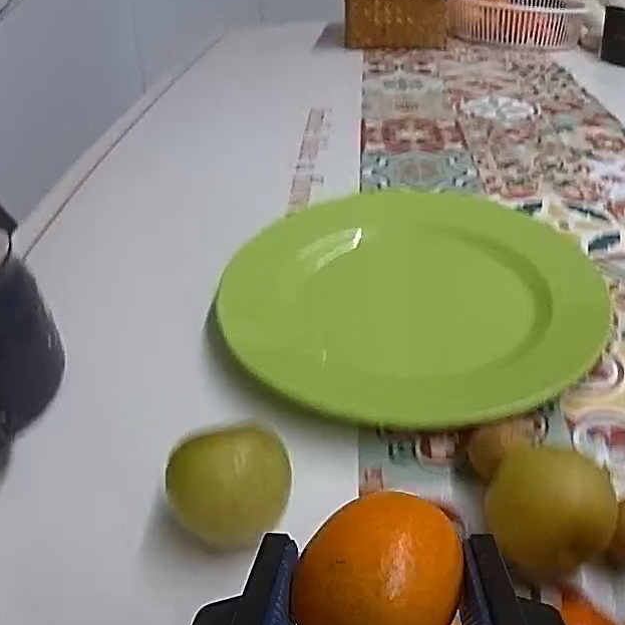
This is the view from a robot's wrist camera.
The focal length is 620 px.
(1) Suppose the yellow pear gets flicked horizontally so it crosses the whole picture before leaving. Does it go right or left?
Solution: left
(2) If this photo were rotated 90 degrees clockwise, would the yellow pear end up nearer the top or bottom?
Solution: bottom
